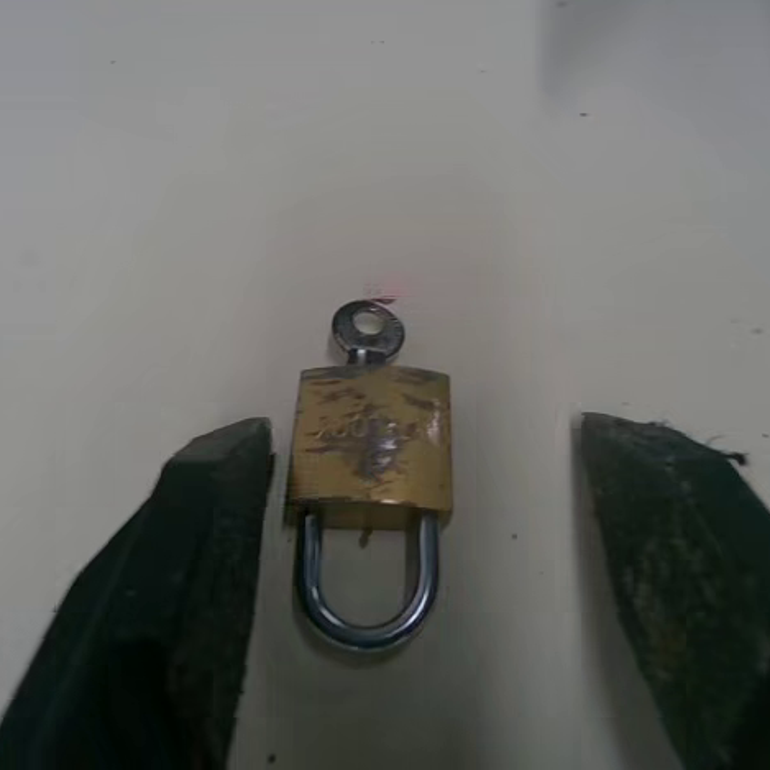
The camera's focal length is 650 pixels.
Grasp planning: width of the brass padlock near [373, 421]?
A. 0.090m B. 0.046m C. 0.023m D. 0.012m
C
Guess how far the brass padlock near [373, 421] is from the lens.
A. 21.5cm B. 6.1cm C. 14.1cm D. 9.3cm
D
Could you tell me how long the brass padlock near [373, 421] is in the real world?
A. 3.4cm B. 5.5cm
B
